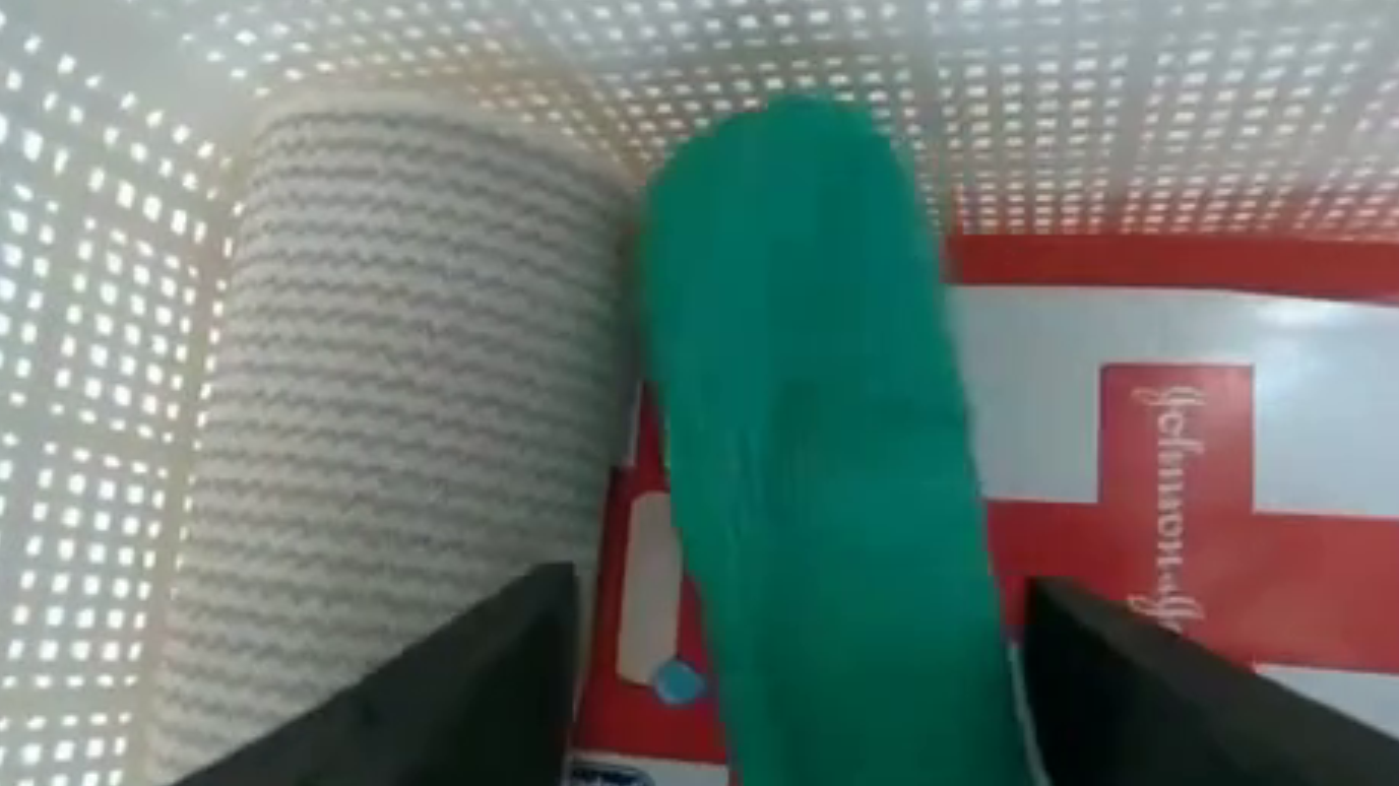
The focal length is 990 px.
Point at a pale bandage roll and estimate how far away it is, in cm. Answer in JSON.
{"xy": [403, 415], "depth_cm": 11.7}
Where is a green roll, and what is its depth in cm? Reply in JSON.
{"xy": [830, 504], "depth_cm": 9.8}
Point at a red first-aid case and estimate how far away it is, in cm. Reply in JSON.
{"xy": [1269, 531], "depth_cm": 11.8}
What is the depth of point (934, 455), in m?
0.101
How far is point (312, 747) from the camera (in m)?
0.065
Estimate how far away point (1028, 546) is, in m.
0.124
